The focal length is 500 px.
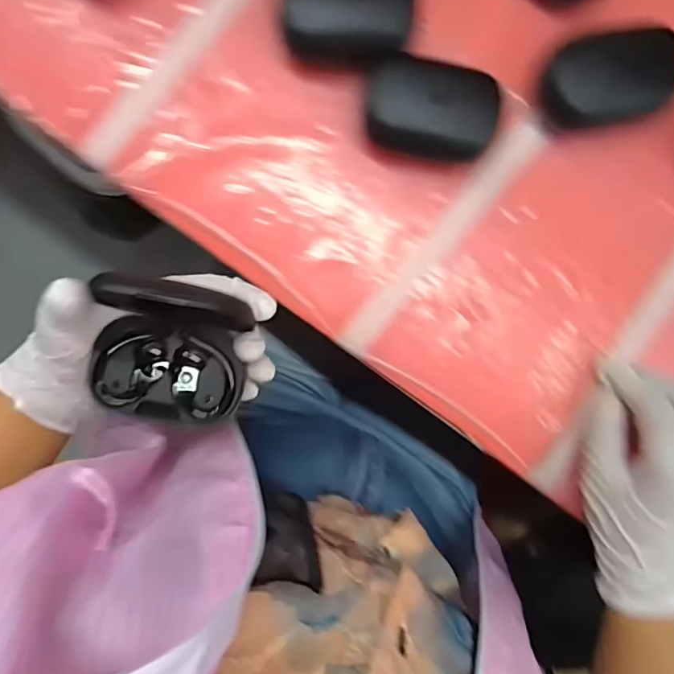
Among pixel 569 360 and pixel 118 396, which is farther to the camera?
pixel 569 360

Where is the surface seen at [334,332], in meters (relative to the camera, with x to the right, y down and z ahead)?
(-0.002, -0.003, 0.332)

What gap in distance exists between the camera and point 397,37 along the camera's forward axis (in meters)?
0.309

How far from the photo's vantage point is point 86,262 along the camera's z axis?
1.135 m

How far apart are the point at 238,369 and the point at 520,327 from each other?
0.620ft

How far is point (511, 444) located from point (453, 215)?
159mm

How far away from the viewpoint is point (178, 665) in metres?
0.144

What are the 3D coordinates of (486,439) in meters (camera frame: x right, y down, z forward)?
(0.101, 0.070, 0.342)

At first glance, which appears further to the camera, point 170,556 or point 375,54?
point 375,54

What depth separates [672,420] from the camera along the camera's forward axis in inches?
11.74

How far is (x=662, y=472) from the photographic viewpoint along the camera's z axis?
0.295 meters

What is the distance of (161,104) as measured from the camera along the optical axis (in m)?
0.314

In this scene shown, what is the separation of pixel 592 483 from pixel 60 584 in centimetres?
29.5

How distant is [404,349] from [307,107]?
0.169 meters

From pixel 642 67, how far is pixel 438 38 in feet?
0.400

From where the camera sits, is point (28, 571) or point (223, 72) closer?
point (28, 571)

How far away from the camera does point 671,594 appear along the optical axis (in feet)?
0.974

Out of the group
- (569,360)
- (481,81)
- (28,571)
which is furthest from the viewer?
(569,360)

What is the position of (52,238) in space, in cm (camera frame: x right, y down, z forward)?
(-64.6, -22.4, 110.9)

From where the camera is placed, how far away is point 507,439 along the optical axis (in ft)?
1.123

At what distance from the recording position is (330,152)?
0.316m

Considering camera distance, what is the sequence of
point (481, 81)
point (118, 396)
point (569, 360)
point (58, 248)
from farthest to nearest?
point (58, 248) → point (569, 360) → point (481, 81) → point (118, 396)

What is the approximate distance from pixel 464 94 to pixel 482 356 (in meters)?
0.166
